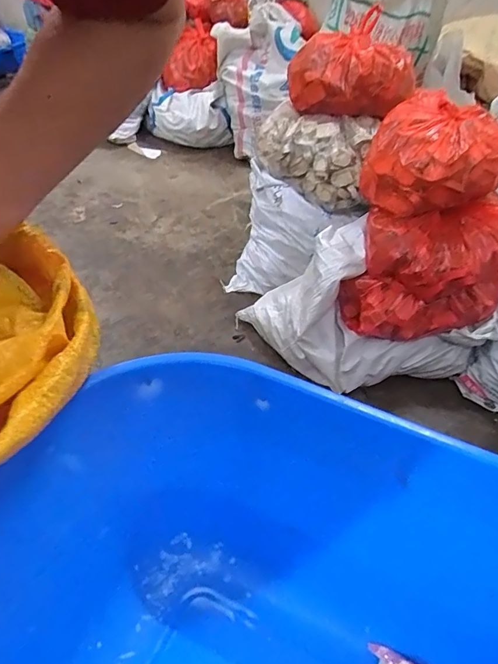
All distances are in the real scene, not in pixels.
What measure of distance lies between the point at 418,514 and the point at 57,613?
27.4 cm

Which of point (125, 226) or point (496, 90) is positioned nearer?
point (496, 90)

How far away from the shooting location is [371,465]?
31.2cm

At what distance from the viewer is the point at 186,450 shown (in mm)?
347

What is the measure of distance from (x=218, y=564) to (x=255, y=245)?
3.424ft

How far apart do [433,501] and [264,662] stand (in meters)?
0.18

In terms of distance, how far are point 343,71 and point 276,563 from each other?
1.05 meters

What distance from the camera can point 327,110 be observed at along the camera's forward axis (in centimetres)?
116.0

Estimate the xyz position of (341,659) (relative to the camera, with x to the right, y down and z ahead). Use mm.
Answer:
(71, 252, 327)

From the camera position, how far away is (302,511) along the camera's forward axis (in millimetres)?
350

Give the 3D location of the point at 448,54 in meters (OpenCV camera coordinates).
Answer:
(0.568, -0.787, 1.249)

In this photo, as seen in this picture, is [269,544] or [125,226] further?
[125,226]

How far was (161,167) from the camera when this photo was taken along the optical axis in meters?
1.89

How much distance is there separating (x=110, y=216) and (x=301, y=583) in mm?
1583

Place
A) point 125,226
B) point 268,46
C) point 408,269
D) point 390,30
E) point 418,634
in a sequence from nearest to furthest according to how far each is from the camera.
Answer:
point 418,634
point 408,269
point 390,30
point 125,226
point 268,46

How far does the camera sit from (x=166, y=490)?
355 mm

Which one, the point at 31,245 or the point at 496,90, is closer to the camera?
the point at 31,245

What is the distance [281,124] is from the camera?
1159 mm

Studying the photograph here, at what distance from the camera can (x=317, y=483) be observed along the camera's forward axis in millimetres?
339

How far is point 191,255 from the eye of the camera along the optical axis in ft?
4.88

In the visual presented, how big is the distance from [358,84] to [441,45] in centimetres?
45.1

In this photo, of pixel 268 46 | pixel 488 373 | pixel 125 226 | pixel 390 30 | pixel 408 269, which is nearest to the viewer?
pixel 408 269

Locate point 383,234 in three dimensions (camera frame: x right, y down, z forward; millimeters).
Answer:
(299, -215, 968)
